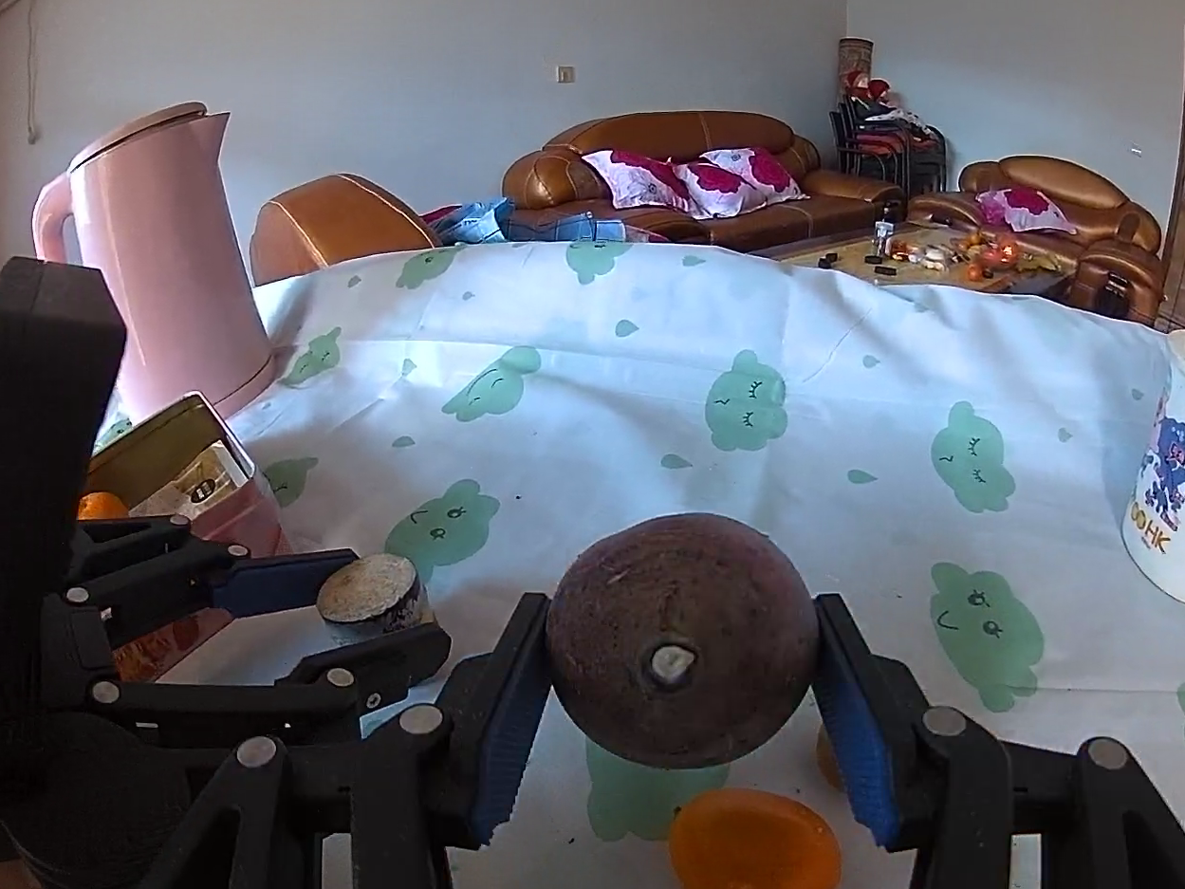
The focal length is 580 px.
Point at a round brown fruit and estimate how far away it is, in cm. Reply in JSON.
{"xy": [683, 626], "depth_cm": 8.8}
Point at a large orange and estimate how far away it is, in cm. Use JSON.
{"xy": [752, 858], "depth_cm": 10.3}
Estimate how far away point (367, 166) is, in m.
1.989
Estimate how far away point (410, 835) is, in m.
0.050
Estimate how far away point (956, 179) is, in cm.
346.3
